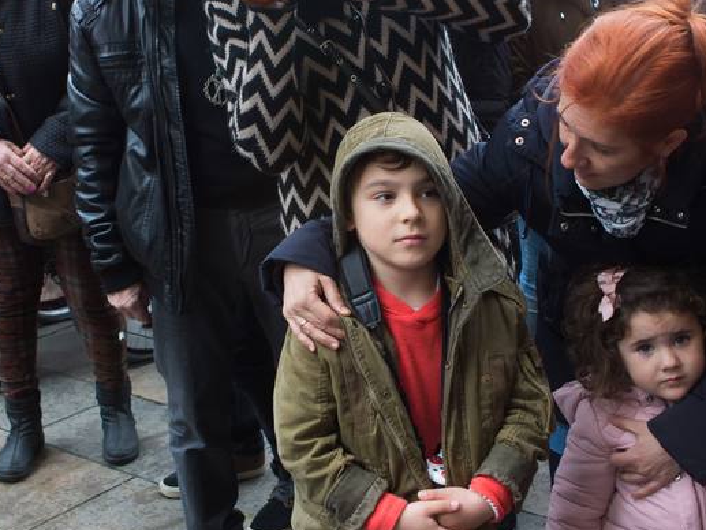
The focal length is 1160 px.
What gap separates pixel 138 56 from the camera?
2.94 meters

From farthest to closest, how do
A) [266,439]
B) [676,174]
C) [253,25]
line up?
[266,439]
[253,25]
[676,174]

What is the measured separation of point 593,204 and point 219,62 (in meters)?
1.03

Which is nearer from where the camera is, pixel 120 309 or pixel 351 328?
pixel 351 328

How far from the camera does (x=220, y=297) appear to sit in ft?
10.2

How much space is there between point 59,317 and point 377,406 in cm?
386

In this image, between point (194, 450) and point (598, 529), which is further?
point (194, 450)

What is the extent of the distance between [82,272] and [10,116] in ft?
2.00

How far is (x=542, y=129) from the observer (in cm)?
223

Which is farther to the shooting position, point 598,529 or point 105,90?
point 105,90

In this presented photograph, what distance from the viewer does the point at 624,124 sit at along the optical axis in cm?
190

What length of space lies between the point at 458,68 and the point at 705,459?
1.21m

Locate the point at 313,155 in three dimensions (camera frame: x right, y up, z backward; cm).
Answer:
(-10, 26, -274)

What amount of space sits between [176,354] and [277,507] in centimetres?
72

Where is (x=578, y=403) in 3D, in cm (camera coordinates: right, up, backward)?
(44, -27, -237)

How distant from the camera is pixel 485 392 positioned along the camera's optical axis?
2.23 meters

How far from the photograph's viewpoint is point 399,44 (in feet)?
8.70

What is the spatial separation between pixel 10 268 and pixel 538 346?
2232 millimetres

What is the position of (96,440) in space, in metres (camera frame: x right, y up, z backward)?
(-0.96, -0.65, -4.38)

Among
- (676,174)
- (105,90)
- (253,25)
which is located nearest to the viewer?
(676,174)

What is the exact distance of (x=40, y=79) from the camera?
3.87 meters

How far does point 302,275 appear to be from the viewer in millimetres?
2252

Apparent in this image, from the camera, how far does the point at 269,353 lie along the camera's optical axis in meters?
3.31
